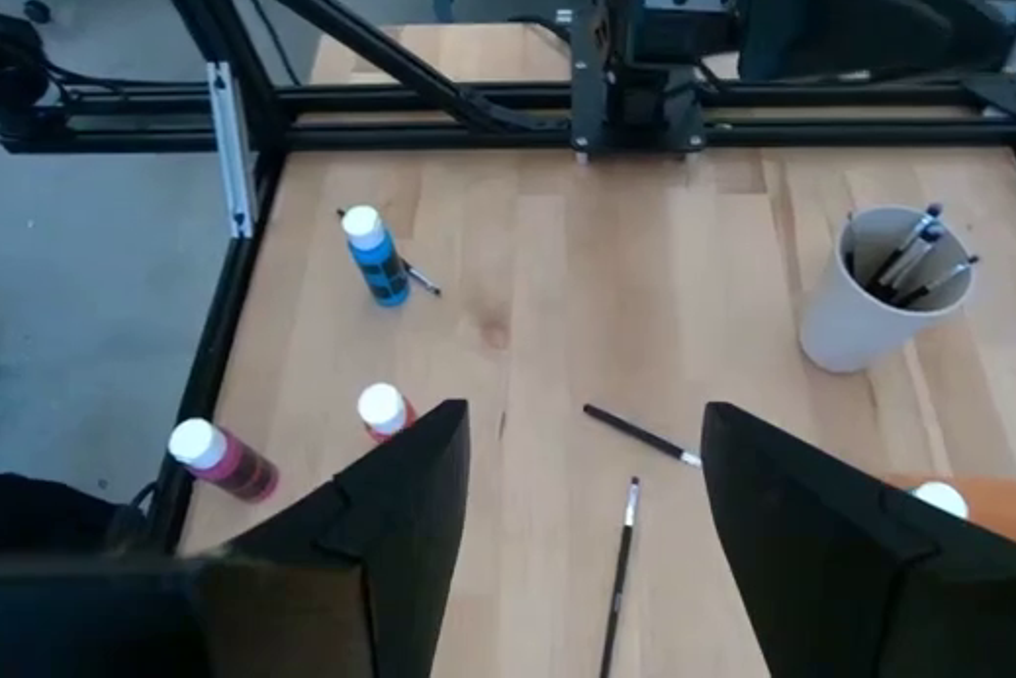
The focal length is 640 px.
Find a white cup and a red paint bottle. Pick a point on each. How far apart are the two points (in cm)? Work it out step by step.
White cup: at (856, 326), depth ≈ 43.0 cm
Red paint bottle: at (226, 463), depth ≈ 40.9 cm
Gap across the image ≈ 42.8 cm
Depth gap = 43.0 - 40.9 = 2.1 cm
Straight-line distance = √(gap across the image² + depth gap²) = √(42.8² + 2.1²) = 42.9 cm
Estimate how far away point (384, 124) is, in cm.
63.6
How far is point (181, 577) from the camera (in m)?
0.035
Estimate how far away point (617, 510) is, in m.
0.458
